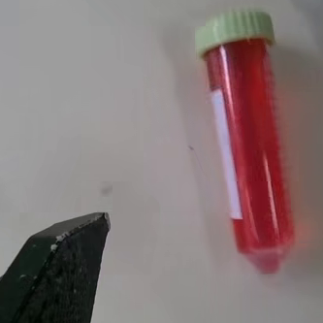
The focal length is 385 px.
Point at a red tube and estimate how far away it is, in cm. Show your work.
Location: (248, 149)
Edges: (231, 11), (258, 267)
Apparent size = √((258 - 231)² + (267 - 11)²) = 257 px
True size ≈ 11.4 cm
Distance = focal length · true size / apparent size = 385 · 11.4 / 257 = 17.1 cm
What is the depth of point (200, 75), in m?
0.180
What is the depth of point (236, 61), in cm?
16.0
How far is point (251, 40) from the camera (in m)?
0.158
